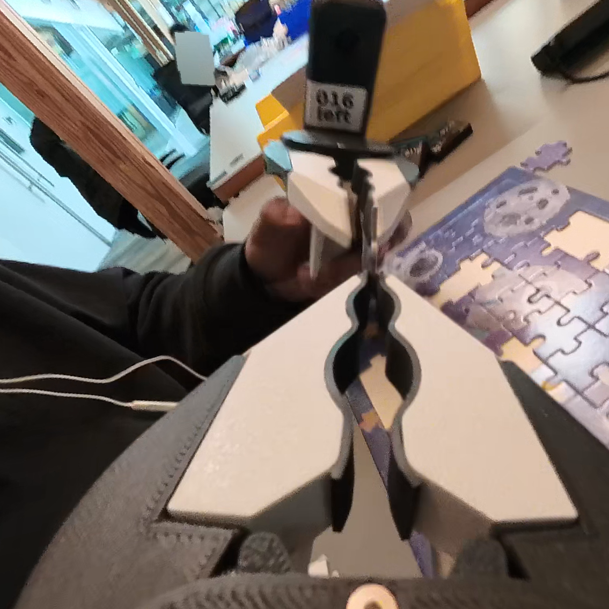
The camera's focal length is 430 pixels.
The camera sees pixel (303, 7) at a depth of 186.6 cm.
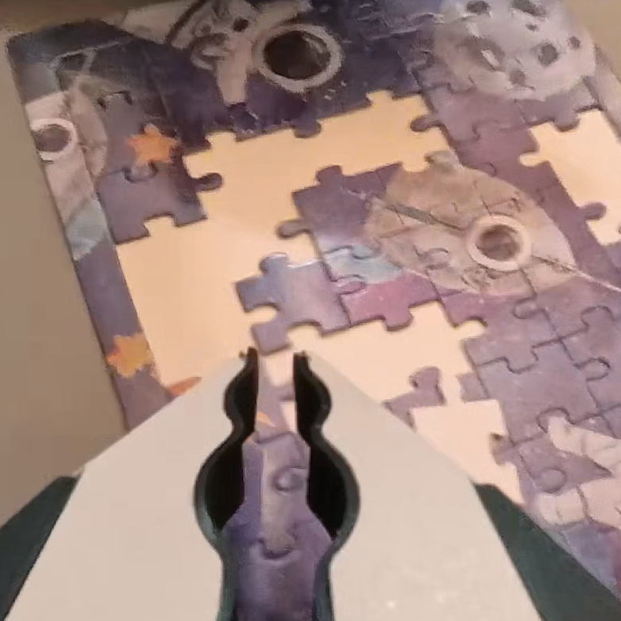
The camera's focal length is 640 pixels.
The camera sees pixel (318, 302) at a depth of 21.0 cm.
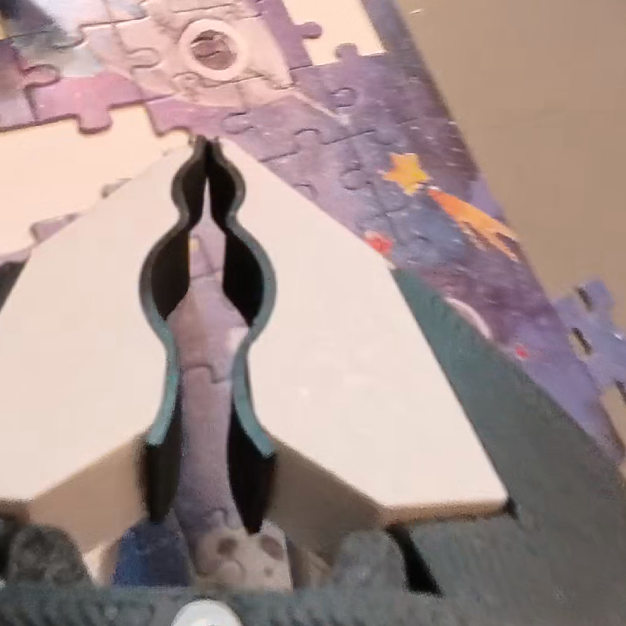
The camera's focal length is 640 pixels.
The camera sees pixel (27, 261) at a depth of 9.0 cm.
